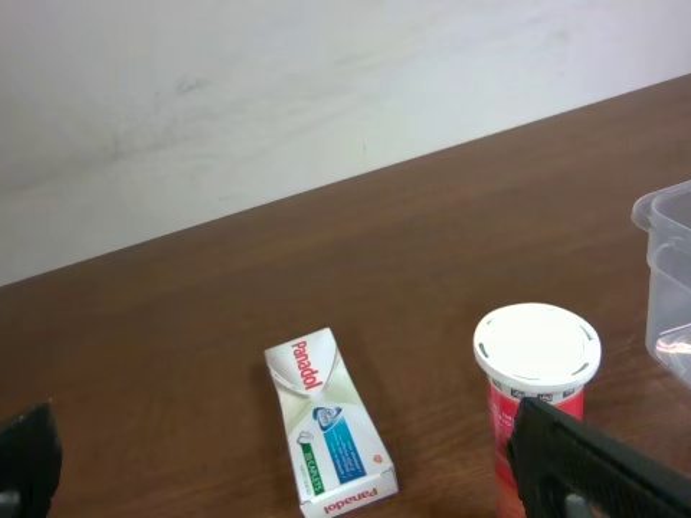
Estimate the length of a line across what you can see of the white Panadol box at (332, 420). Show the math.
Physical size ≈ 4.8 cm
Opposite edges: (288, 437), (365, 409)
Size in the image = sqrt((365 - 288)^2 + (437 - 409)^2) = 82 px
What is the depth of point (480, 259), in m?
0.40
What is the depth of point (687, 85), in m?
0.57
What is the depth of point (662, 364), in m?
0.27
